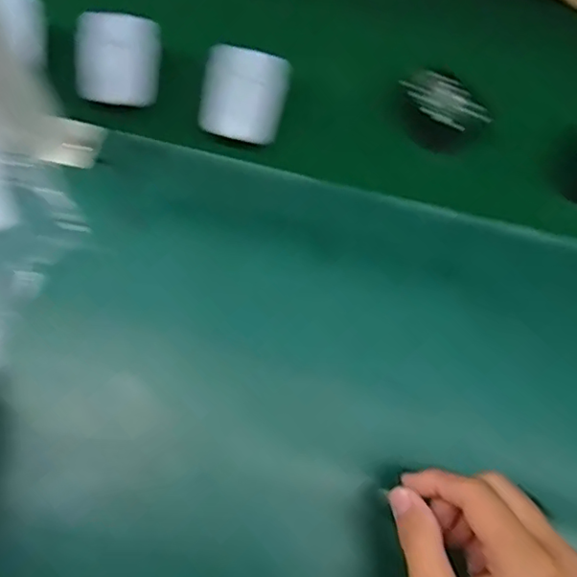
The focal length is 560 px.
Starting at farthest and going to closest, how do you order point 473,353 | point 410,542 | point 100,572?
point 473,353, point 100,572, point 410,542

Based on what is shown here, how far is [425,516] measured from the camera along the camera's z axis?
30.1cm

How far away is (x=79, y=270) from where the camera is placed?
1.337 feet

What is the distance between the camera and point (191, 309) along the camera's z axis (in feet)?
1.453

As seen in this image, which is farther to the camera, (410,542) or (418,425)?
(418,425)

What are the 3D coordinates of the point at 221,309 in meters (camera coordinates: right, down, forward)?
(-0.054, 0.017, 0.451)

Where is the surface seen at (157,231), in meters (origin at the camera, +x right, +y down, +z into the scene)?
(-0.100, -0.043, 0.424)

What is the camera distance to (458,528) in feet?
1.057

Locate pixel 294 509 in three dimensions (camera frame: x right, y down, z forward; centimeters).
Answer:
(0.5, 17.1, 42.9)

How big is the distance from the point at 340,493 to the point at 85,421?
202 mm

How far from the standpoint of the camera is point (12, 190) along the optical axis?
418 millimetres

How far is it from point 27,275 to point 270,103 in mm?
223

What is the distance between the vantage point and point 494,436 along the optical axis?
41.4 centimetres

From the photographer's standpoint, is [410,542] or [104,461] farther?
[104,461]

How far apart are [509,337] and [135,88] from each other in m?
0.349

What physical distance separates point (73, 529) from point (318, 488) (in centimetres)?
18.4

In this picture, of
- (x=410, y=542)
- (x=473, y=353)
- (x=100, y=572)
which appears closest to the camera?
(x=410, y=542)

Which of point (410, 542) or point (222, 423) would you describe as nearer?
point (410, 542)

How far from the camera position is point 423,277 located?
45.7 cm

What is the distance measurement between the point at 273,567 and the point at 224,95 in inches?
14.12

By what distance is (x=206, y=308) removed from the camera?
44.7 cm

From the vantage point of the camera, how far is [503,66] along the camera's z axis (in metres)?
0.598

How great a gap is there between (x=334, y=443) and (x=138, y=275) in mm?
202
